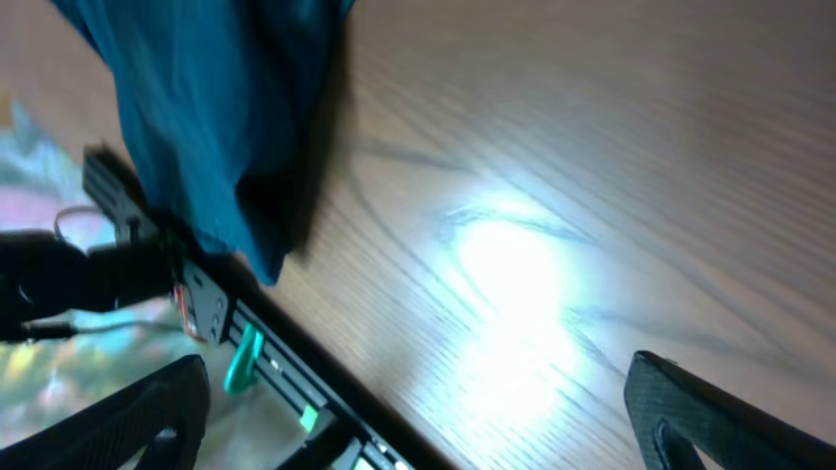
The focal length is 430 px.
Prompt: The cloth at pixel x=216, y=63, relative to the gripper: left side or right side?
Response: Left!

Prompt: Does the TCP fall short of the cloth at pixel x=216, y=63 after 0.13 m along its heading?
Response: yes

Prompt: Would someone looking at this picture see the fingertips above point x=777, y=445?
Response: Yes

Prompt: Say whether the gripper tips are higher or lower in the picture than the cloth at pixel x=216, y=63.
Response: Lower

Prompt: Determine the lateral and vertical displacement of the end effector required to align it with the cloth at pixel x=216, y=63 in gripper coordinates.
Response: 0.118 m to the left; 0.059 m up

